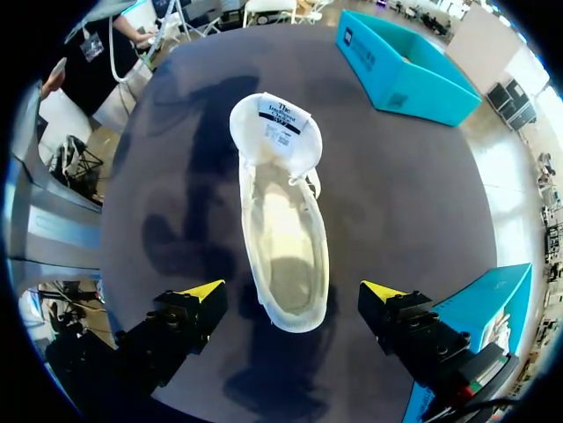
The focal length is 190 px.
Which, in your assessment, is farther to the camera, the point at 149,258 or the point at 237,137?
the point at 149,258

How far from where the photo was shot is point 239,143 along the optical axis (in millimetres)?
134

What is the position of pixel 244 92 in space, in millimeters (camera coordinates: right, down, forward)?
(-106, -263, 322)

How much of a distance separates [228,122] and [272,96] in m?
0.246

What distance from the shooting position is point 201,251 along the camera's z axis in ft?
0.816

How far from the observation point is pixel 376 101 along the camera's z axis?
0.310 metres

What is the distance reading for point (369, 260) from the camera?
254 millimetres

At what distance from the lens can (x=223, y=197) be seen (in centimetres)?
26.8

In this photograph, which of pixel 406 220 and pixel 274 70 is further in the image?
pixel 274 70

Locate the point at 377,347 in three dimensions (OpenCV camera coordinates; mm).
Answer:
(135, 212, 222)

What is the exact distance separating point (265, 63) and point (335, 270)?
496mm

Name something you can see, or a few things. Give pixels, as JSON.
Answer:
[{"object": "shoe", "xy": [283, 225]}]

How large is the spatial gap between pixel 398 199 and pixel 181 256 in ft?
1.197

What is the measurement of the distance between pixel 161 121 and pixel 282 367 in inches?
21.35

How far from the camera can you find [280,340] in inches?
8.81

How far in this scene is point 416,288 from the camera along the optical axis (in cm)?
24.4

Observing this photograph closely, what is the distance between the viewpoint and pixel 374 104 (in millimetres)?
318

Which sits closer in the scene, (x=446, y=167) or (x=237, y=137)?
(x=237, y=137)
